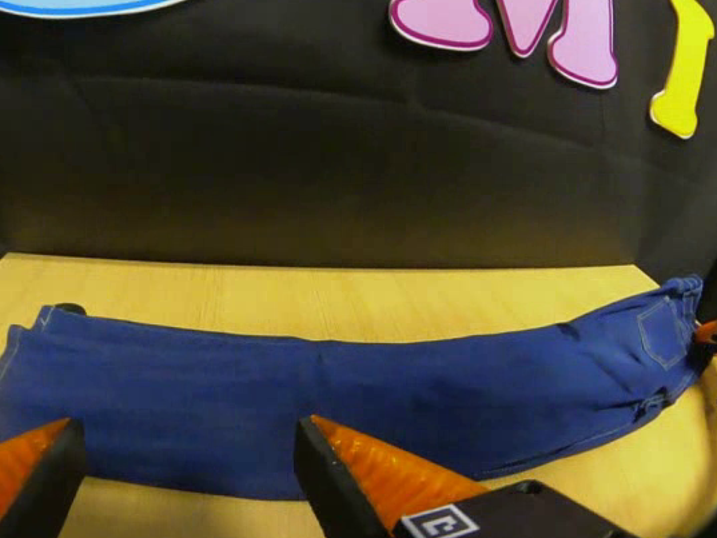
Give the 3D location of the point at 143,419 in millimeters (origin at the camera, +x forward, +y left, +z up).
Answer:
(299, 164, -147)

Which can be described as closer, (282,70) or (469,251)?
(282,70)

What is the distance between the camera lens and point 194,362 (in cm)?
37.6

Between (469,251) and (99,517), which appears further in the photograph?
(469,251)

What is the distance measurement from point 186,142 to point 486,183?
370 mm

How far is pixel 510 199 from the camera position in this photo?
1.845ft

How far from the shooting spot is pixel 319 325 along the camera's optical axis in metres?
0.482

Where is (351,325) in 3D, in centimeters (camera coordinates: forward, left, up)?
(49.5, 0.6, -7.3)

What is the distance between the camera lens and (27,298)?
15.03 inches

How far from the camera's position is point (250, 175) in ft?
1.394

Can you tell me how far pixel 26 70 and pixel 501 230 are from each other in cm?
62.3

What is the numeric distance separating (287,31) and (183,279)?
0.347 metres

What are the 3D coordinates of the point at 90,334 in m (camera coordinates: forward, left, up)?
(0.360, 0.260, -0.081)

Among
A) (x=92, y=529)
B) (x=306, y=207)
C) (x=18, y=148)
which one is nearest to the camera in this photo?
(x=92, y=529)

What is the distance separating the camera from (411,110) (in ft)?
1.380

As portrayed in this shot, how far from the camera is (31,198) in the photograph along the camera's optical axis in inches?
14.15

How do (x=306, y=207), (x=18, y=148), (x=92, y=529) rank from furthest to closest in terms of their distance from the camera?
(x=306, y=207) > (x=18, y=148) > (x=92, y=529)

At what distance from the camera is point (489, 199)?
21.66 inches

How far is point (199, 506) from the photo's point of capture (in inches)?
9.79

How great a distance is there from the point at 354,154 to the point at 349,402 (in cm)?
28.0

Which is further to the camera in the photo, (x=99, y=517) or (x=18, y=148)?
(x=18, y=148)

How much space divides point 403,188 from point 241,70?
24.0cm

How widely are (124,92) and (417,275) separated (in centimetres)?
45.8
